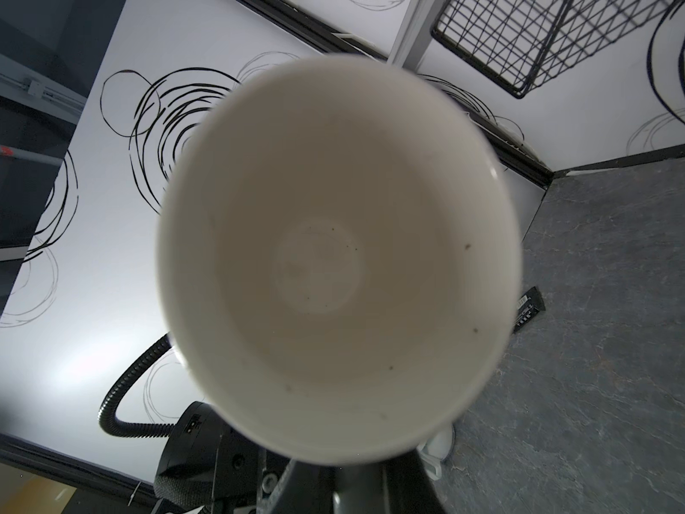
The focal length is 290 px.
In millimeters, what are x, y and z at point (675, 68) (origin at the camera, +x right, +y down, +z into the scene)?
(410, -217, 332)

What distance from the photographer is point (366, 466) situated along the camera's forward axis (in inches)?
2.53

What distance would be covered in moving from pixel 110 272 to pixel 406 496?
0.774 m

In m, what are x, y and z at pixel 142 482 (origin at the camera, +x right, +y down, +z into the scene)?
(-0.458, 0.486, 0.687)

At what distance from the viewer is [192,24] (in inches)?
23.15

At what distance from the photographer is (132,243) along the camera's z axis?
0.637m

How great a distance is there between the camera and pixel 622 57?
1.168ft

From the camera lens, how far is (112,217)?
2.067ft

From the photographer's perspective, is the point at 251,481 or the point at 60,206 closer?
the point at 251,481

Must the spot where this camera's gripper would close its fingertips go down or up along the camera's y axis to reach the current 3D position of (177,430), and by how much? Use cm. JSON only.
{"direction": "down", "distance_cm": 6.9}

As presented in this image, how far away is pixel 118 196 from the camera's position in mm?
626

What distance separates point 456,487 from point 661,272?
450 mm

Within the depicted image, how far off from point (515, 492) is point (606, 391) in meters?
0.190

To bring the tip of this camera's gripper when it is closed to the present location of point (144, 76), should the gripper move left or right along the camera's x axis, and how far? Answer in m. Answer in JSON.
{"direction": "left", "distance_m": 0.401}

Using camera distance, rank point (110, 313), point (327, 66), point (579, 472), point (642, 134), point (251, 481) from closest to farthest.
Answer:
point (327, 66)
point (251, 481)
point (579, 472)
point (642, 134)
point (110, 313)

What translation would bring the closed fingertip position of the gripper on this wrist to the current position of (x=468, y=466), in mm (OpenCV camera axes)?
(222, 300, 409)

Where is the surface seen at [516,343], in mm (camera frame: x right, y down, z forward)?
(320, 148, 513)

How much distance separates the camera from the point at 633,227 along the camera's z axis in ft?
1.301

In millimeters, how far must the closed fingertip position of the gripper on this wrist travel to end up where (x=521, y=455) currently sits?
477

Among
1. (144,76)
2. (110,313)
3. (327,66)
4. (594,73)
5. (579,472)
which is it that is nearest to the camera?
(327,66)

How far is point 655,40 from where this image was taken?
0.320 meters

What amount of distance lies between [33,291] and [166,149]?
401mm

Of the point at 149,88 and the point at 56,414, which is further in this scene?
the point at 56,414

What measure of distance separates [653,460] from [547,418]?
0.416 feet

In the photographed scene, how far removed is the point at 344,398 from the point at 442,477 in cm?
63.2

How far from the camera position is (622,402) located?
1.069ft

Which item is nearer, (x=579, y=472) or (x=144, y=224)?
(x=579, y=472)
